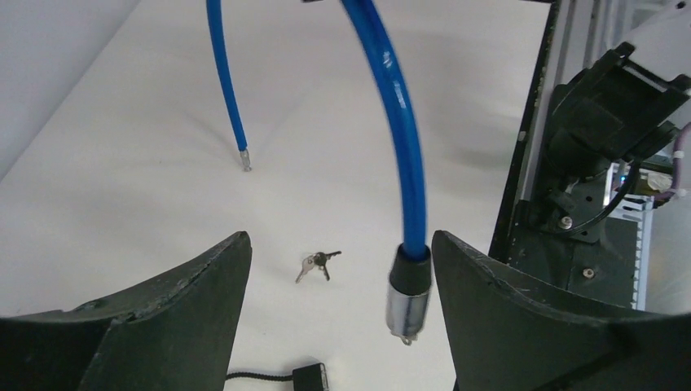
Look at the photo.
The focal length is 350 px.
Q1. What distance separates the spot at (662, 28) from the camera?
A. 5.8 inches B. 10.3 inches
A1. B

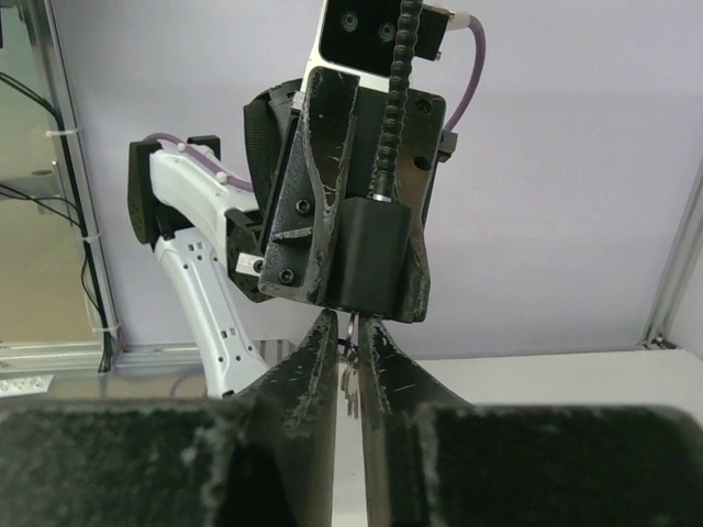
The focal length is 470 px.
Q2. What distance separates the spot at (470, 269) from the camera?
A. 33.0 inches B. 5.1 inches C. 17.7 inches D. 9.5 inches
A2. A

